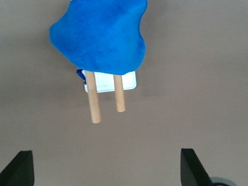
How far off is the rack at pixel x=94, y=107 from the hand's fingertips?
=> around 23.2cm
